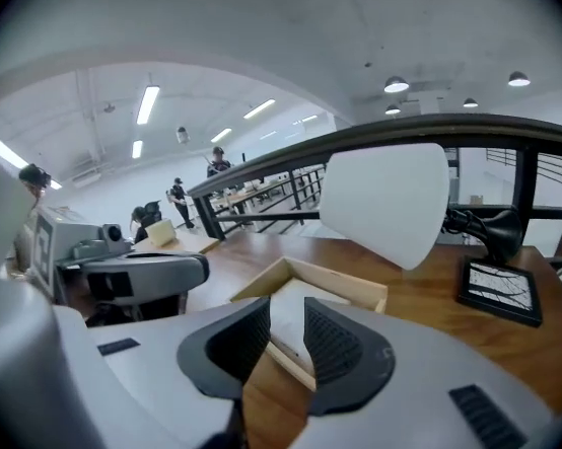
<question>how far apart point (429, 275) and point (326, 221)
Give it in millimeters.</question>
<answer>214 mm</answer>
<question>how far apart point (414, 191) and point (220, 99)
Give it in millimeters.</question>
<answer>4831 mm</answer>
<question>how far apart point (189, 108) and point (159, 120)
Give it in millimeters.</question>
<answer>831 mm</answer>
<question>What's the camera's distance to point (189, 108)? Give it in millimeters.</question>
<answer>3148 mm</answer>
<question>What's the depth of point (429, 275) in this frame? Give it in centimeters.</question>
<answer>19.5 cm</answer>
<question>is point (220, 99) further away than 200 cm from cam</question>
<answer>yes</answer>
